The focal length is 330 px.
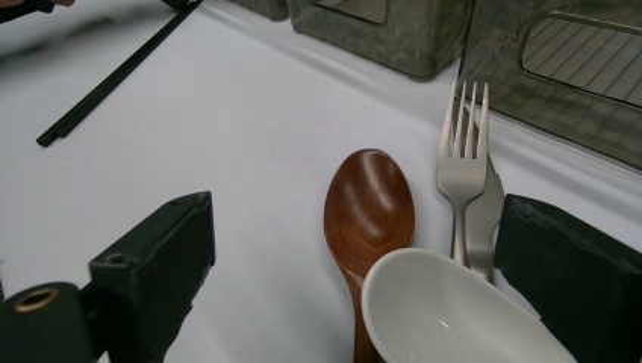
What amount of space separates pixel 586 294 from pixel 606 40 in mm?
239

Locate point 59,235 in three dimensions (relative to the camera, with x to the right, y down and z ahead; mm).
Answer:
(-144, 29, 181)

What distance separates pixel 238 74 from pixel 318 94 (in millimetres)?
77

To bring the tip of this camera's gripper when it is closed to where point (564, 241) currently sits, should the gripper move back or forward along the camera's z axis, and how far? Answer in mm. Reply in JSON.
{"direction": "back", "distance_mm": 46}

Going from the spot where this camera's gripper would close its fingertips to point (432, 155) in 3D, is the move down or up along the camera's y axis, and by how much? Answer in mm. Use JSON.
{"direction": "up", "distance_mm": 24}

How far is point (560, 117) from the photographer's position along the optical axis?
16.9 cm

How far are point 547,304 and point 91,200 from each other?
8.81 inches

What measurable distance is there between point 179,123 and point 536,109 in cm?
22.4

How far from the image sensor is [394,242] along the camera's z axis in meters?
0.139

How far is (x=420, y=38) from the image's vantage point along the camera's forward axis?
205 millimetres

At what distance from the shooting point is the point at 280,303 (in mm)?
139

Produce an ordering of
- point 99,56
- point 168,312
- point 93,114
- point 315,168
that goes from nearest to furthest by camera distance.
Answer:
1. point 168,312
2. point 315,168
3. point 93,114
4. point 99,56

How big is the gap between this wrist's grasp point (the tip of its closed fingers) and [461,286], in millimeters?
48

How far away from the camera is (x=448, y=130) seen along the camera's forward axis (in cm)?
18.5

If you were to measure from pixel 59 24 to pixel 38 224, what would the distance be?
335mm

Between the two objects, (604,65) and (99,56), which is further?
(99,56)

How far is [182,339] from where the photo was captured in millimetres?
135

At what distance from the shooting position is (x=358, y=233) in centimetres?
14.3

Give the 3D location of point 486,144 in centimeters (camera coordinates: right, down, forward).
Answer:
(8.6, -2.0, 16.9)

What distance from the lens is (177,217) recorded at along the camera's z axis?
73 millimetres

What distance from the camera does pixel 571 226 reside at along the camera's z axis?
0.222 feet

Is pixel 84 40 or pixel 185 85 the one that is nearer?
pixel 185 85

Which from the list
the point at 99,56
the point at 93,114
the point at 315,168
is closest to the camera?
the point at 315,168

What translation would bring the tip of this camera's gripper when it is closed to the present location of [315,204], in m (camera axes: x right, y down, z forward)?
(-0.011, 0.003, 0.058)

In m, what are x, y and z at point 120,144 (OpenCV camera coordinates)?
(-0.138, -0.027, 0.226)

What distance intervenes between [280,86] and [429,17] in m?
0.110

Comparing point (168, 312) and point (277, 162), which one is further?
point (277, 162)
